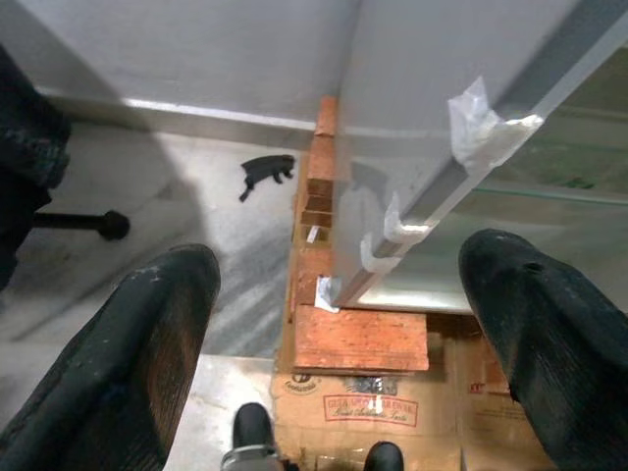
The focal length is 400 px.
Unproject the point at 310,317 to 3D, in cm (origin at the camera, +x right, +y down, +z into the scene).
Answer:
(-1.0, 11.9, 59.6)

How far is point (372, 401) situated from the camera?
0.728m

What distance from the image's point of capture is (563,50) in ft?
0.489

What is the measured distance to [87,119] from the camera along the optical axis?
0.863 m

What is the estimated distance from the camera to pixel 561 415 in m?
0.066

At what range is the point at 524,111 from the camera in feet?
0.574

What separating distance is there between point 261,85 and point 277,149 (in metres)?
0.168

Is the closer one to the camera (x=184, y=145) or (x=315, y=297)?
(x=315, y=297)

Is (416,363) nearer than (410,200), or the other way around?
(410,200)

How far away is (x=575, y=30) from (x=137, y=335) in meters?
0.170

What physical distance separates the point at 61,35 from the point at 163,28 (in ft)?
0.604

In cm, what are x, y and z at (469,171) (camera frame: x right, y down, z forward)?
(8.1, -3.5, 21.1)

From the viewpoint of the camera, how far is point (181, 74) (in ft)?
2.447

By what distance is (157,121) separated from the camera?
33.57 inches

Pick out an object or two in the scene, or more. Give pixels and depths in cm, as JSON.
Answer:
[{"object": "small black scrap", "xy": [264, 173], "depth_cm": 88.0}]

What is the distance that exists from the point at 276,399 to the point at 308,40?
0.621 m

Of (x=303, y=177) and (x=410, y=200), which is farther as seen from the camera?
(x=303, y=177)

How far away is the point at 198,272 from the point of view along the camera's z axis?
0.287 feet
